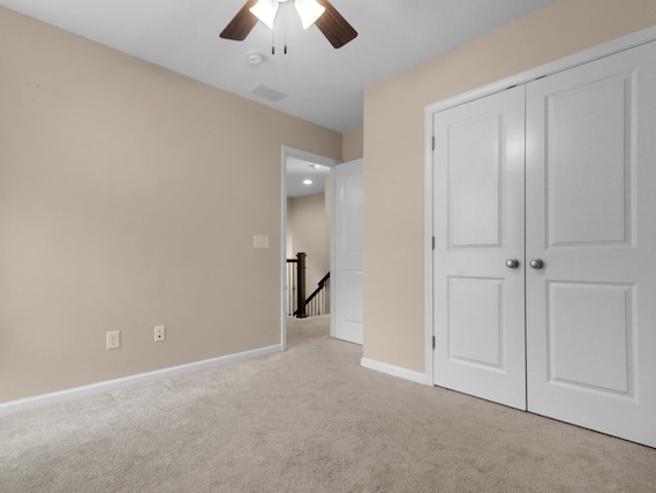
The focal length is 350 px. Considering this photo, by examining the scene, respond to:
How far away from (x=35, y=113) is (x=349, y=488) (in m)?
2.86

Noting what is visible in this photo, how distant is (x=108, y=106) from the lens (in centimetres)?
256

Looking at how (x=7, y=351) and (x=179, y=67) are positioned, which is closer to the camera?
(x=7, y=351)

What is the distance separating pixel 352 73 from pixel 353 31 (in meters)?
1.21

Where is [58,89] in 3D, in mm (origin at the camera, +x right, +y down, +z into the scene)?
(-1841, -1069, 2336)

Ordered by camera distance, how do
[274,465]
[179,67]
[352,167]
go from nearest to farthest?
[274,465], [179,67], [352,167]

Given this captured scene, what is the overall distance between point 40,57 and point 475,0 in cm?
281

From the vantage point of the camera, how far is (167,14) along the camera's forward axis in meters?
2.22

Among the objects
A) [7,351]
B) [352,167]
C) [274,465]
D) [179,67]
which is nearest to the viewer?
[274,465]

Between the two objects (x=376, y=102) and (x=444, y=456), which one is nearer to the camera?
(x=444, y=456)

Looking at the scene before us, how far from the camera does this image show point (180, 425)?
6.56 feet

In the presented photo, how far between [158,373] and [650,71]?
369cm

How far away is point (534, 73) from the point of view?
2266mm

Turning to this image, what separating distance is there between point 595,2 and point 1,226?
3.75 m

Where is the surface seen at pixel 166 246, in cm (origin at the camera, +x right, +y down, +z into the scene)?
(-133, 0, 285)

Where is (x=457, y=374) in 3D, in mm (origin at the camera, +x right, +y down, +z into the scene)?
(929, 925, 2578)

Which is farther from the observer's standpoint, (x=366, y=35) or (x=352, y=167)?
(x=352, y=167)

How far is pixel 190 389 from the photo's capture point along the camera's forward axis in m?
2.55

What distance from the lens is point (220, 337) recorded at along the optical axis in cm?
319

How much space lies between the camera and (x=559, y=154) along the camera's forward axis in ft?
7.05

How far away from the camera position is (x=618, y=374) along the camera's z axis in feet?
6.34

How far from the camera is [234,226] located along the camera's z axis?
333 centimetres

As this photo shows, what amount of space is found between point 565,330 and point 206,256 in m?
2.70
